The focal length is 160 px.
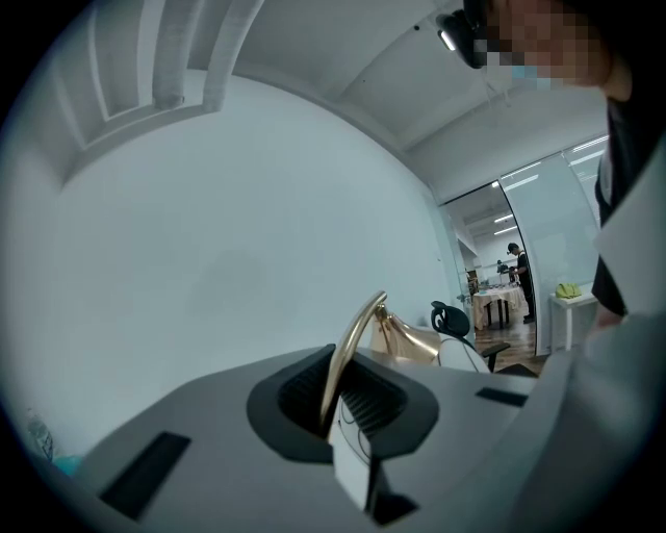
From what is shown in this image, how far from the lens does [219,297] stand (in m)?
0.333

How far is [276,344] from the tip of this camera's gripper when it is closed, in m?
0.364

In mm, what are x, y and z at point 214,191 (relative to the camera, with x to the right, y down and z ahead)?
(-349, -224, 369)

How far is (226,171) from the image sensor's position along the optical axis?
39.8 centimetres

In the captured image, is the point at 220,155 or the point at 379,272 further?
the point at 379,272

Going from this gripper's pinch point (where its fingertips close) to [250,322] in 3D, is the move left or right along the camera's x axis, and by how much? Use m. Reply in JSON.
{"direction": "left", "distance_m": 0.224}

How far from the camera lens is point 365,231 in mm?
738

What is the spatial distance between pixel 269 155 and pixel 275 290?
51.0 centimetres

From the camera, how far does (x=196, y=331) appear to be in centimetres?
28.0

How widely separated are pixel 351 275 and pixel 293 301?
0.846 ft

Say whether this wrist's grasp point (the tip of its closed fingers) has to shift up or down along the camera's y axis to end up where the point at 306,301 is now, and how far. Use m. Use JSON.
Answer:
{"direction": "down", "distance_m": 0.054}

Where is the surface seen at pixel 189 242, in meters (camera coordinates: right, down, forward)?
(-0.362, -0.063, 0.311)

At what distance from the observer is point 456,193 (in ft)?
5.975

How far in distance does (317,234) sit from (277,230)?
151mm

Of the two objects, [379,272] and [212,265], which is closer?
[212,265]

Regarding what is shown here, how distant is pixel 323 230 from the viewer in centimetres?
58.1

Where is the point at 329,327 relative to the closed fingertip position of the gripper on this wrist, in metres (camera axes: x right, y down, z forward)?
(-0.023, 0.150, 0.397)

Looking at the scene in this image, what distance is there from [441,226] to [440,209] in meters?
0.399

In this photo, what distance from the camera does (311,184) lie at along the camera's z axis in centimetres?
59.9

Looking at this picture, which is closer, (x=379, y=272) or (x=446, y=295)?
(x=379, y=272)

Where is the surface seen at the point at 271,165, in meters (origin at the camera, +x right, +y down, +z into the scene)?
(-0.234, -0.382, 0.503)

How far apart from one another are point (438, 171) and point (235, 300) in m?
2.950

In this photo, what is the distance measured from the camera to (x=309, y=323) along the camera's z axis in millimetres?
469

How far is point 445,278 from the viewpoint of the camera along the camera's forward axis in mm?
1375

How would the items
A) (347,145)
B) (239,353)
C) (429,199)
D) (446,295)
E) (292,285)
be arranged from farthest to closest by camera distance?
(429,199) > (446,295) > (347,145) > (292,285) > (239,353)

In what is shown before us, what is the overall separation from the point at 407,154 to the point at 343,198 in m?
2.419

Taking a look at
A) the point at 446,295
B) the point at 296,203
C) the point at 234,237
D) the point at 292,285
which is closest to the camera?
the point at 234,237
